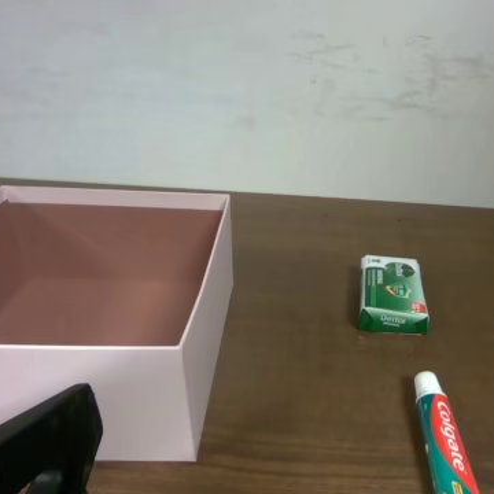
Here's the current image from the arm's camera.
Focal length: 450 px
> What is the two-direction offset between the gripper axis and the toothpaste near (446, 453) (metres)?
Depth aside, aligning with the toothpaste near (446, 453) needs a move of 0.077 m right and 0.146 m down.
> how far is the toothpaste near (446, 453) in front of gripper along the direction its pointing
[metres]
Depth-wise, along the approach, the toothpaste near (446, 453) lies in front of the fingers by 0.113 m.
